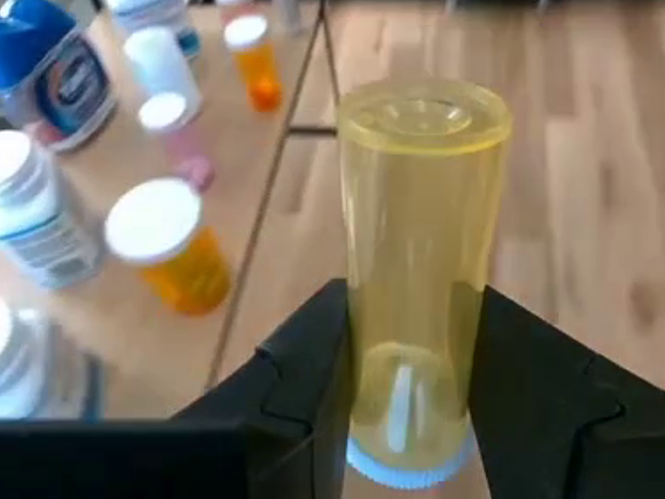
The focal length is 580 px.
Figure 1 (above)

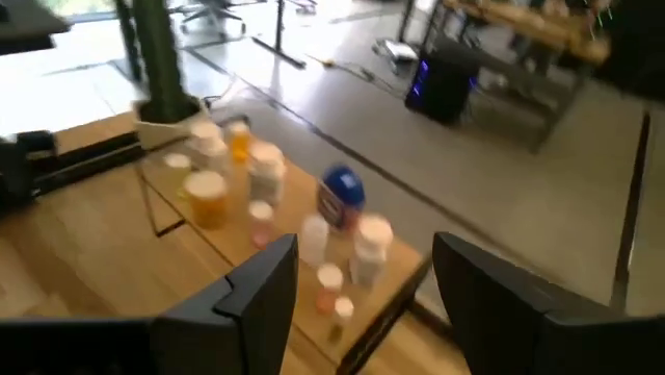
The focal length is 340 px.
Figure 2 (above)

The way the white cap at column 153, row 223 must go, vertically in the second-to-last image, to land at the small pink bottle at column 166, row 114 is up.
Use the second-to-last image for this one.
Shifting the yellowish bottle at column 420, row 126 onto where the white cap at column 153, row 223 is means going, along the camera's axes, 10.6 centimeters to the left, 1.7 centimeters down and 19.2 centimeters forward.
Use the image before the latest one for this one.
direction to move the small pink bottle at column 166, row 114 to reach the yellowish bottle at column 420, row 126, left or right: right
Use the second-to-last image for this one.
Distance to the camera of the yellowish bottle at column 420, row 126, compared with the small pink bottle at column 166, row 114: closer.
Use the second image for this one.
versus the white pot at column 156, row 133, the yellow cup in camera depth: closer
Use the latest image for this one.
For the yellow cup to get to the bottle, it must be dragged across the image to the right.
